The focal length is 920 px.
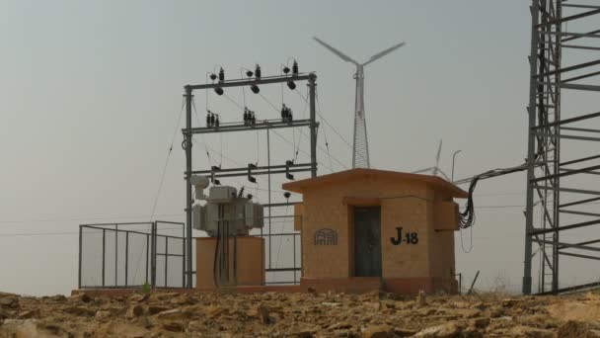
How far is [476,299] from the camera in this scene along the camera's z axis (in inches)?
694

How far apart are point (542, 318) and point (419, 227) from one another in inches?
461

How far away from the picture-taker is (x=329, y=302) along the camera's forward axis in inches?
648

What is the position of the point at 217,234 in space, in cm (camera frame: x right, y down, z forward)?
(-264, 211, 2961)

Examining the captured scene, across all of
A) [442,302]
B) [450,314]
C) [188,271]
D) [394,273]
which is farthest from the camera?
[188,271]

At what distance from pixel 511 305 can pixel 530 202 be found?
693 cm

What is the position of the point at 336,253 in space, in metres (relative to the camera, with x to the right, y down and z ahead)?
(0.98, 2.30, 25.16)

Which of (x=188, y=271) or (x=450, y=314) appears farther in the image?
(x=188, y=271)

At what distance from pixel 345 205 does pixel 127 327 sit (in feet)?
45.6

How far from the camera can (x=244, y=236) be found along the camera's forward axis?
1169 inches

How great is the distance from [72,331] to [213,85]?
2933cm

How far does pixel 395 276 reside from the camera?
2462cm

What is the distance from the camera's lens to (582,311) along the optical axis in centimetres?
1334

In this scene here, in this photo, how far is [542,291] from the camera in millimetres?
23812

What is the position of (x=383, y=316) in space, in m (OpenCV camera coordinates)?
(1.20, 2.12, 13.28)

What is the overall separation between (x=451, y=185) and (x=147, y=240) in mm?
9982

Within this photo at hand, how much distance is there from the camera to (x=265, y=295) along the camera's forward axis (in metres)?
21.2

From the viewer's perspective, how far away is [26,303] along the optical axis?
17406 millimetres

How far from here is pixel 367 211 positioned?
84.1ft

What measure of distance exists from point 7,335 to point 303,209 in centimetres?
1548

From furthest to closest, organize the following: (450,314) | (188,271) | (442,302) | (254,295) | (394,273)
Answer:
(188,271) > (394,273) > (254,295) > (442,302) > (450,314)

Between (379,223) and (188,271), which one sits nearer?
(379,223)

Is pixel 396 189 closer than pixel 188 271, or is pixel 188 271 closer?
pixel 396 189
